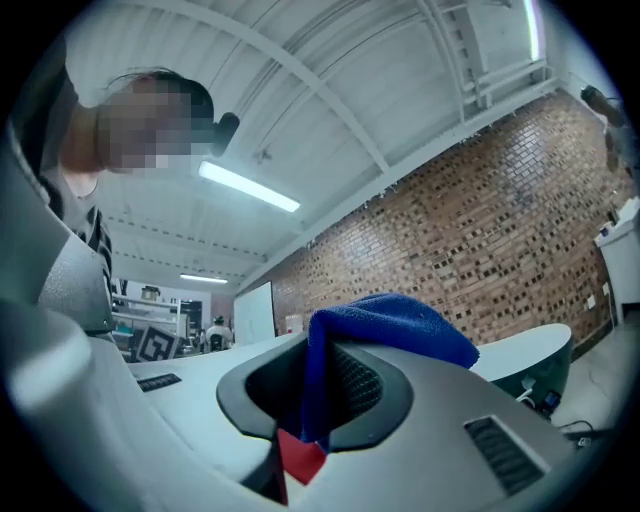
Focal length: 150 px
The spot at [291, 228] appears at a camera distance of 3.2 meters.
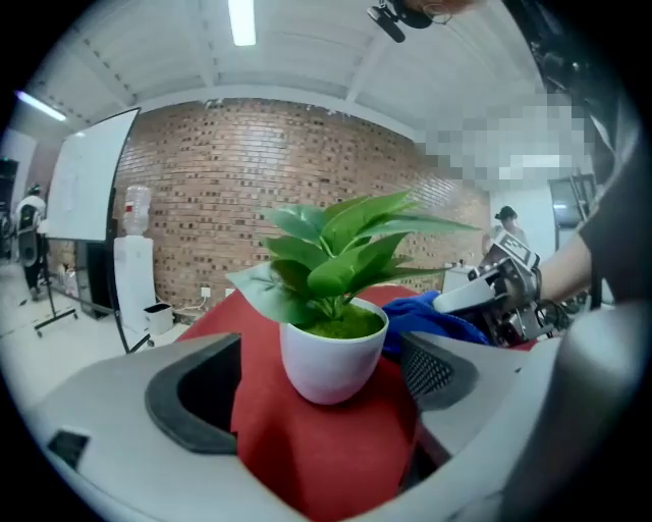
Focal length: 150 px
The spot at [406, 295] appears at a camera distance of 0.6 meters.
